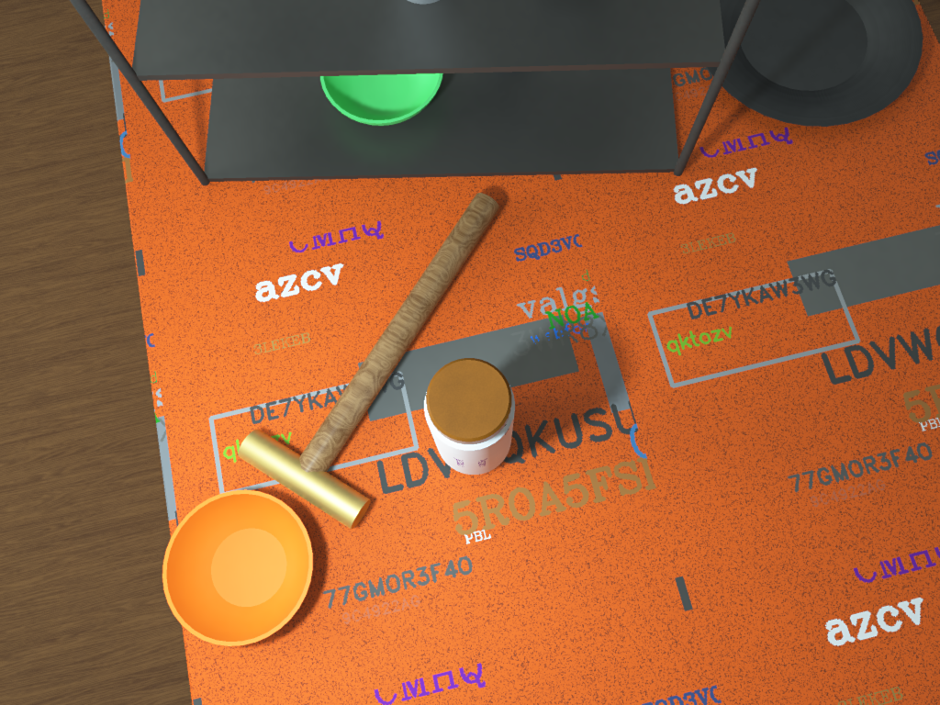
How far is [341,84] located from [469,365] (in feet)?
1.158

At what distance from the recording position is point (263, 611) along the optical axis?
2.044 ft

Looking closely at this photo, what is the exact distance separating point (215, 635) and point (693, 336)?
1.474 ft

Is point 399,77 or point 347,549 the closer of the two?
point 347,549

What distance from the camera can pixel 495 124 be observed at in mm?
742

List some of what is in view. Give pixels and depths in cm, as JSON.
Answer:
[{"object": "hammer", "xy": [367, 382], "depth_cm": 65.6}, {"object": "bowl", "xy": [238, 567], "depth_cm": 63.8}]

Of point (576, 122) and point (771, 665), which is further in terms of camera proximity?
point (576, 122)

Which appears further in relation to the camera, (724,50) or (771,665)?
(771,665)

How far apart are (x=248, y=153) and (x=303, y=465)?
0.984ft

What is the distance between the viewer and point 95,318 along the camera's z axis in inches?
54.16

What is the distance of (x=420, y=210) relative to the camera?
72.6 centimetres

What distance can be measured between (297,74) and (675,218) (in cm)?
34.4

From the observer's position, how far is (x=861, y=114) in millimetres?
724

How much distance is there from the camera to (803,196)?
71.9cm

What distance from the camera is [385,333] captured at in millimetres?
670

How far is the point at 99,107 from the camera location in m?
1.494

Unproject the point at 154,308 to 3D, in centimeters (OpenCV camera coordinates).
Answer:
(-27.6, -3.8, 70.6)

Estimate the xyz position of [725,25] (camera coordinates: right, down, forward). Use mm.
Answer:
(241, -309, 761)
